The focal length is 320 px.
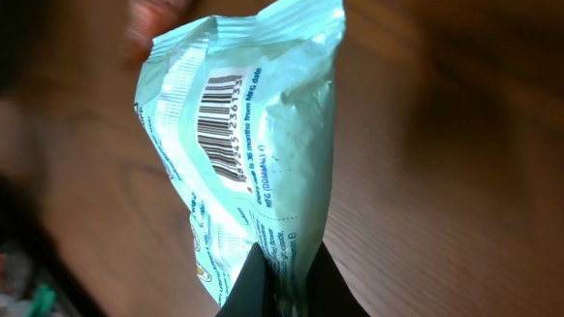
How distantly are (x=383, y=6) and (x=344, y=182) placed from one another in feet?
0.44

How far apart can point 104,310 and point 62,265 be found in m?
0.09

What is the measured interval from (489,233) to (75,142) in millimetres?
430

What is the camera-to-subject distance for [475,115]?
20.3cm

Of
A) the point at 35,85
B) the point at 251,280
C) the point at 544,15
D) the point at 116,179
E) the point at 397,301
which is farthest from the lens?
the point at 35,85

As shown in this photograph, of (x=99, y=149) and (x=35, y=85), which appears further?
(x=35, y=85)

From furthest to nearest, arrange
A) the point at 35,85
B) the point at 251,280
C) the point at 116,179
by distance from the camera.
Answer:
the point at 35,85 > the point at 116,179 > the point at 251,280

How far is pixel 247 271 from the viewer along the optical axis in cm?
7.4

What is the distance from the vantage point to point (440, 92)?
0.693ft

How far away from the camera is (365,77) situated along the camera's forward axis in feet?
0.76

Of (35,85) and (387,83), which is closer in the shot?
(387,83)

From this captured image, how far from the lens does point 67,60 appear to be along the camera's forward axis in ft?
1.27

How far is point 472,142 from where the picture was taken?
0.20m

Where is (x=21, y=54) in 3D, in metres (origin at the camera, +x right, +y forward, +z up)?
(-0.361, 0.430, 0.144)

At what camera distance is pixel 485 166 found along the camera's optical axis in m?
0.20

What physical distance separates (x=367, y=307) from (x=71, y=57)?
42.7 cm

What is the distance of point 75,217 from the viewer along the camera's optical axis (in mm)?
381

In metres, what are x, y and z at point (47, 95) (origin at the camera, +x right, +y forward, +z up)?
(-0.304, 0.404, 0.082)

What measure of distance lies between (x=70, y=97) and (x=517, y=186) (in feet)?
1.50

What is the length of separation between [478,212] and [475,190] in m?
0.01

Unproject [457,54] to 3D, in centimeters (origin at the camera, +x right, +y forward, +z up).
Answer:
(11.7, 20.6, 6.9)

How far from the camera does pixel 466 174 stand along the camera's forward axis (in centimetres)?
20.6
